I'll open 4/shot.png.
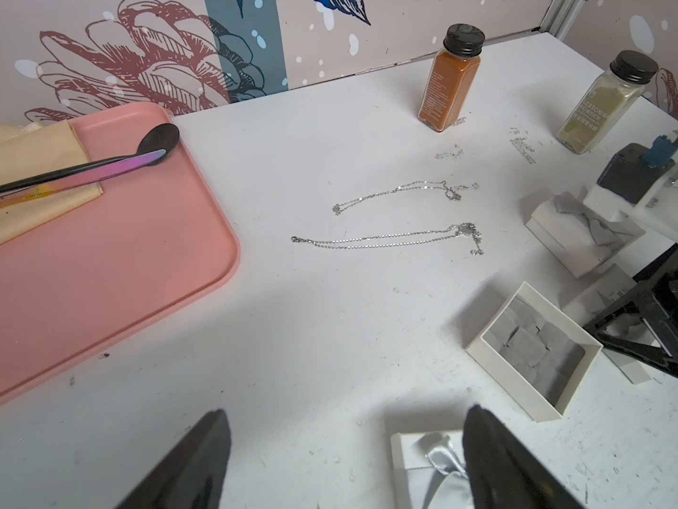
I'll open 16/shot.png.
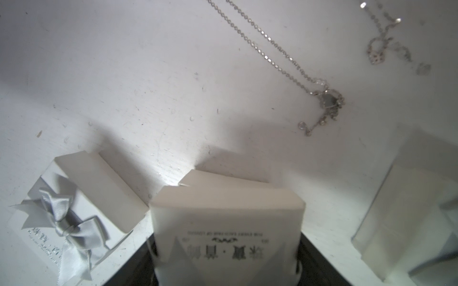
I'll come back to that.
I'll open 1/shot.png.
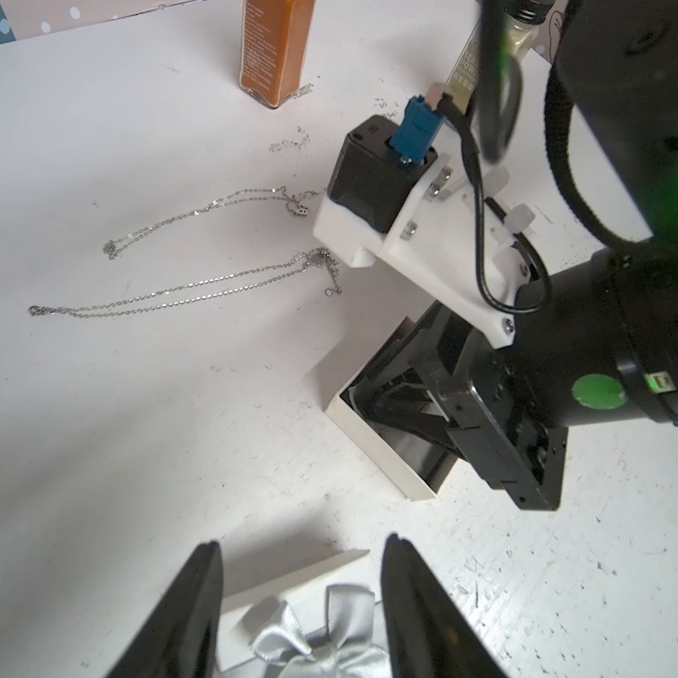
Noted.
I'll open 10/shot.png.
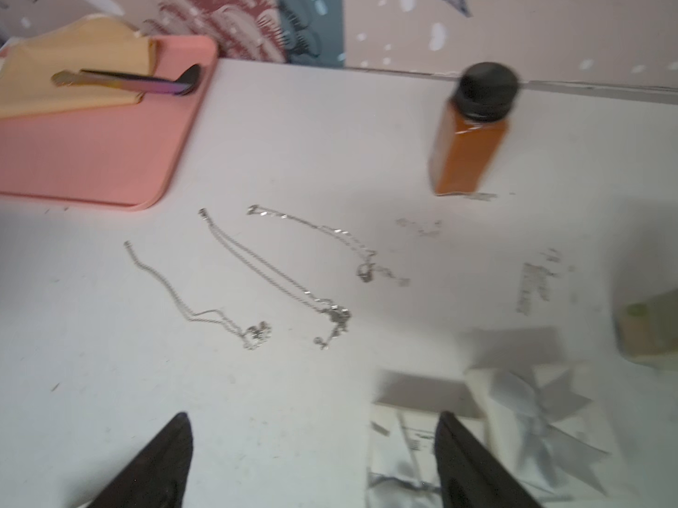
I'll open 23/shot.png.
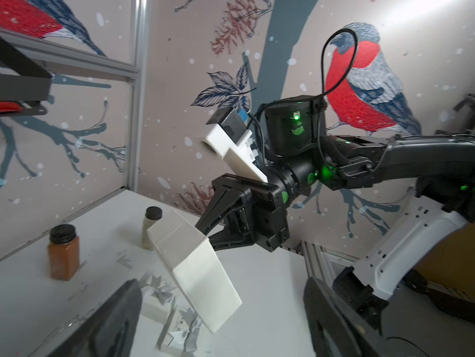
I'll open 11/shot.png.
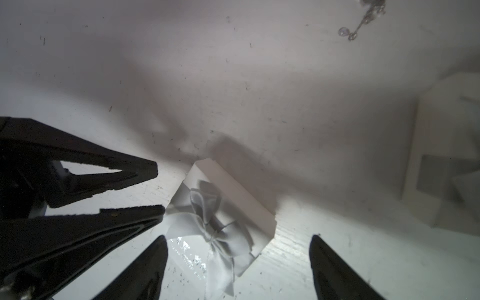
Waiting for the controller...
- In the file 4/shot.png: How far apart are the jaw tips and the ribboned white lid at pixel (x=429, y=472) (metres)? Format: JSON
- {"estimate_m": 0.136}
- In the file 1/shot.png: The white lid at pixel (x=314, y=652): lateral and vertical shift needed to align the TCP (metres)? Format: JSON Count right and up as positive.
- {"right_m": 0.005, "up_m": -0.084}
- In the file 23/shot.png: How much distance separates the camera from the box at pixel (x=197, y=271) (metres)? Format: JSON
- {"estimate_m": 0.138}
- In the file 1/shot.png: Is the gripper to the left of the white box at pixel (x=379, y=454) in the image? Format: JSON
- {"estimate": true}
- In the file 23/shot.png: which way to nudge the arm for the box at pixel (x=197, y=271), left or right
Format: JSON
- {"estimate": "left"}
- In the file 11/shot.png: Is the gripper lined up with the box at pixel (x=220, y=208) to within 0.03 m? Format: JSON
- {"estimate": true}
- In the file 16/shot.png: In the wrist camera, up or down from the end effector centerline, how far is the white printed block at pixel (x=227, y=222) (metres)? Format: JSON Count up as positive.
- {"up_m": 0.027}
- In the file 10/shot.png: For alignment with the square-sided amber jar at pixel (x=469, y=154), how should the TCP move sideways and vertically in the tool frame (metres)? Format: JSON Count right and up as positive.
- {"right_m": 0.124, "up_m": 0.040}
